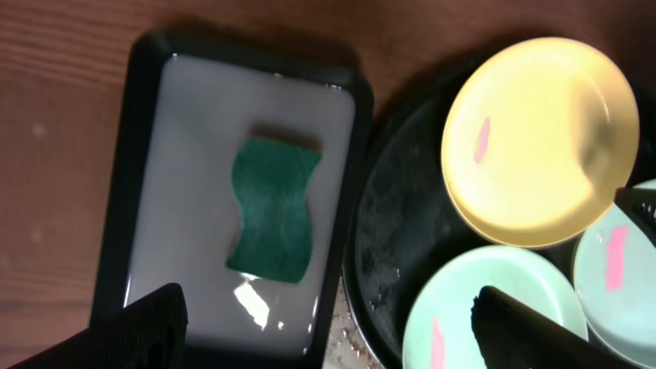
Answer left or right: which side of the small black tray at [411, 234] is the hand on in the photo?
Left
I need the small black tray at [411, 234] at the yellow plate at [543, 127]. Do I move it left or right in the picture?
Right
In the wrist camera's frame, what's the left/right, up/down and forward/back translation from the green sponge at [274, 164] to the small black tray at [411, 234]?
Right 12.2 centimeters, down 6.3 centimeters and forward 4.8 centimeters
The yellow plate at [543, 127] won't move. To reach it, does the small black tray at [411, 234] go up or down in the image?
Up
